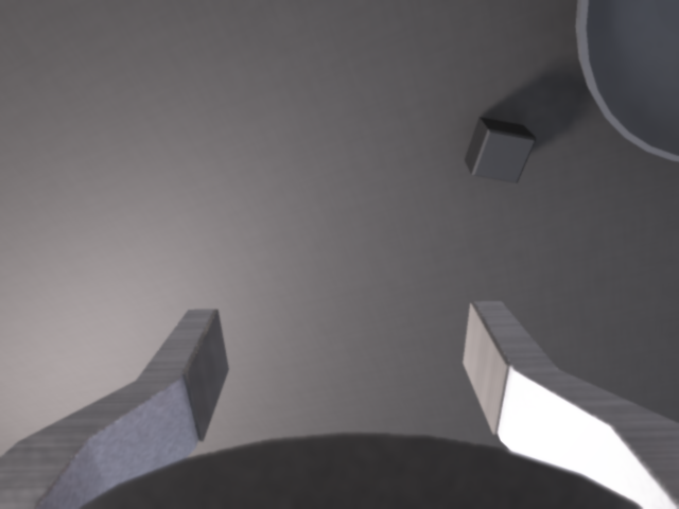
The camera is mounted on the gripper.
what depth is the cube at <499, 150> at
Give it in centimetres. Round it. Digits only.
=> 25
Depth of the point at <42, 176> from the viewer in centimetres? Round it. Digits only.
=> 32
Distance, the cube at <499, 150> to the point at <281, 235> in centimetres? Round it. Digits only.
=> 18
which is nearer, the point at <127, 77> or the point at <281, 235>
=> point at <127, 77>
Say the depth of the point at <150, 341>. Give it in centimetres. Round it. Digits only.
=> 42
